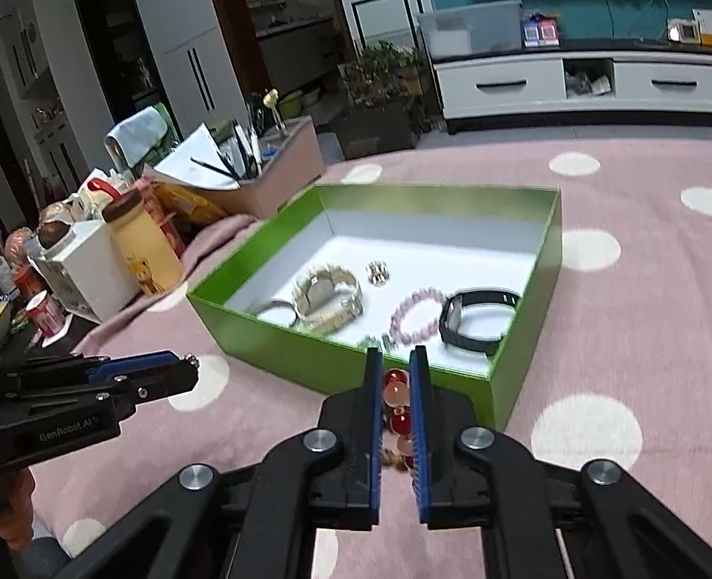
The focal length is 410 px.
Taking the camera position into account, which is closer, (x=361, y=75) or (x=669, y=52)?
(x=669, y=52)

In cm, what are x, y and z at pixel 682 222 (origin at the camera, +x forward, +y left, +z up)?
(32.4, -33.8, 6.3)

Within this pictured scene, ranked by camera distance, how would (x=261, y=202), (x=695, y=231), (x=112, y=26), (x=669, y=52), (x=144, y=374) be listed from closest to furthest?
1. (x=144, y=374)
2. (x=695, y=231)
3. (x=261, y=202)
4. (x=669, y=52)
5. (x=112, y=26)

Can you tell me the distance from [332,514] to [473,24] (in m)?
1.939

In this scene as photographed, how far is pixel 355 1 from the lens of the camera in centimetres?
183.2

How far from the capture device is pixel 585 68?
1465mm

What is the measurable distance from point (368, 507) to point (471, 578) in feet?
0.556

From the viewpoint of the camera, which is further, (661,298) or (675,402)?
(661,298)

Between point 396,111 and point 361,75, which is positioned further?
point 361,75

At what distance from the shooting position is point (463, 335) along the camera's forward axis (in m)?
0.285

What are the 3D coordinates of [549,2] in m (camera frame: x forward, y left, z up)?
(1.473, -0.919, 1.392)

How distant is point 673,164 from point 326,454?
0.573 metres

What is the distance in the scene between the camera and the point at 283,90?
3068mm

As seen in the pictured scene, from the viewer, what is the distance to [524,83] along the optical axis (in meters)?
1.555

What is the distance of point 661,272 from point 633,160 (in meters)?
0.245

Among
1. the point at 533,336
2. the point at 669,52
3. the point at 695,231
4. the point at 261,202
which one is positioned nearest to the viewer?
the point at 533,336

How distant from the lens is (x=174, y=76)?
2.635 m

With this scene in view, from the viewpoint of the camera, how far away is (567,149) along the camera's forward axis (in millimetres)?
508

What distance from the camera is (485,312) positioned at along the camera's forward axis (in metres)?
0.327

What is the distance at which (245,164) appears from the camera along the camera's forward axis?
23.92 inches

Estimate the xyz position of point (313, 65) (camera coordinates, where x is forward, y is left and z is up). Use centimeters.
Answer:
(337.1, 43.6, 204.2)

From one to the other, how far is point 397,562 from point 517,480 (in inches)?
7.05

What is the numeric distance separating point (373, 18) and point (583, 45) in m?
1.116
